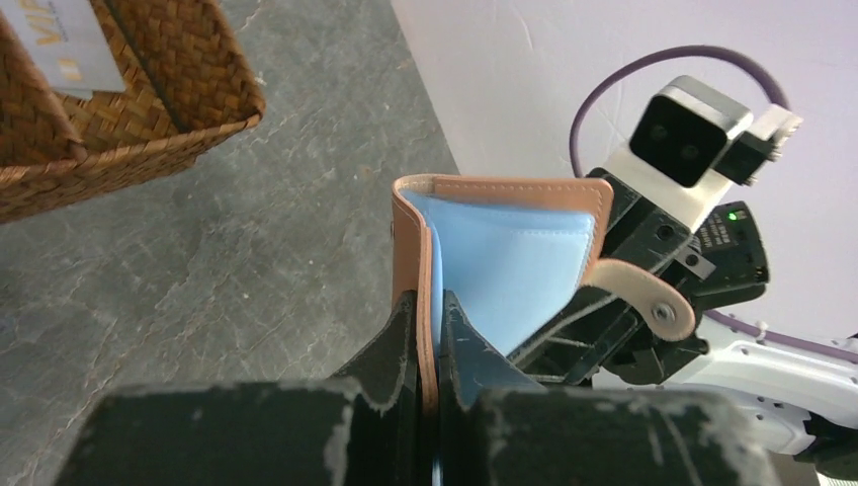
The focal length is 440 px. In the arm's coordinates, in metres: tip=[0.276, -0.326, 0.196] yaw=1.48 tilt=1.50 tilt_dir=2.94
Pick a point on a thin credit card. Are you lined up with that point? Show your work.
Thin credit card: pixel (55, 24)
Spot straight below the gripper: (430, 298)
Offset right in the picture ≈ -0.110 m
Offset up in the picture ≈ 0.164 m
Picture right, in the arm's axes = (cos(yaw), sin(yaw)) = (cos(1.48), sin(1.48)) = (0.091, 0.996)
Picture up, in the arm's axes = (-sin(yaw), cos(yaw)) = (-0.996, 0.091)
Move = offset right × picture right + offset up × picture up = -0.110 × (0.091, 0.996) + 0.164 × (-0.996, 0.091) = (-0.173, -0.095) m
Target = tip + move = (0.276, -0.326) + (-0.173, -0.095) = (0.103, -0.421) m
Length of the move = √((-0.173)² + (-0.095)²) = 0.197 m
Lined up (within 0.02 m)? 0.197 ≥ 0.02, so no
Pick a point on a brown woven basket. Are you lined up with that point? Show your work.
Brown woven basket: pixel (58, 131)
Spot straight below the gripper: (430, 298)
Offset right in the picture ≈ -0.093 m
Offset up in the picture ≈ 0.062 m
Picture right, in the arm's axes = (cos(yaw), sin(yaw)) = (cos(1.48), sin(1.48)) = (0.091, 0.996)
Picture up, in the arm's axes = (-sin(yaw), cos(yaw)) = (-0.996, 0.091)
Move = offset right × picture right + offset up × picture up = -0.093 × (0.091, 0.996) + 0.062 × (-0.996, 0.091) = (-0.070, -0.087) m
Target = tip + move = (0.276, -0.326) + (-0.070, -0.087) = (0.206, -0.413) m
Length of the move = √((-0.070)² + (-0.087)²) = 0.112 m
Lined up (within 0.02 m)? 0.112 ≥ 0.02, so no
